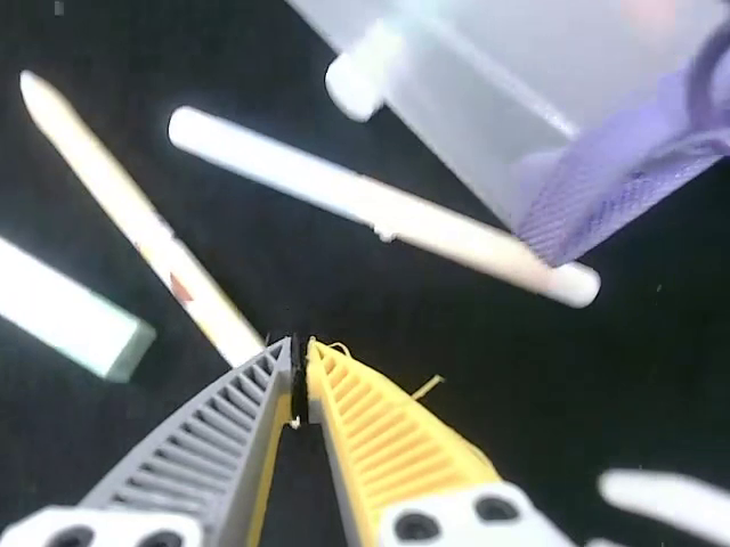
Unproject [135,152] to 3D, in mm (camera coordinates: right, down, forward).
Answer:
(-100, -52, 225)

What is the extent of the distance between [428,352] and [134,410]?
10.6 cm

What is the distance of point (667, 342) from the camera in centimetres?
16.4

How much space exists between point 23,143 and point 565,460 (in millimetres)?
258

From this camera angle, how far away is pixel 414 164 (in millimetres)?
202

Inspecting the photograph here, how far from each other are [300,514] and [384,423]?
0.264 feet

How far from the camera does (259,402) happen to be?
11.0 cm

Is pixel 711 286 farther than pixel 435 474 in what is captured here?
Yes

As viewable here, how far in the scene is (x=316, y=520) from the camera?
0.160 meters

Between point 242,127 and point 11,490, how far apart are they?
161mm

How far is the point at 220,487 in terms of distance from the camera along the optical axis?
83mm

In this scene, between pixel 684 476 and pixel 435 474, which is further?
pixel 684 476

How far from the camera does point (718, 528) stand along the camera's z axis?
14.3 centimetres

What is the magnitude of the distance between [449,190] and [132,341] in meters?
0.129

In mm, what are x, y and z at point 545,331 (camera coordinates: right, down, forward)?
(60, 20, 171)

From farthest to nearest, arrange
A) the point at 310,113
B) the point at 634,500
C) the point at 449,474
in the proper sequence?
the point at 310,113 > the point at 634,500 > the point at 449,474

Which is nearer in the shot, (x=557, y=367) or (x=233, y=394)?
(x=233, y=394)

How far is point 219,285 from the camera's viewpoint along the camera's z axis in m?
0.196

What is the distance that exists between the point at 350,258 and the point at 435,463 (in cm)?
11.1

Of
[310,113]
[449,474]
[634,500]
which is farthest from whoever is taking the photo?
[310,113]

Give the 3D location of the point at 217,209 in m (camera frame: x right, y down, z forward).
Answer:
(-0.060, -0.025, 0.209)

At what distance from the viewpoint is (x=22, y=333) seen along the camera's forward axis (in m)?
0.200

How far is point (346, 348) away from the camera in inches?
7.11
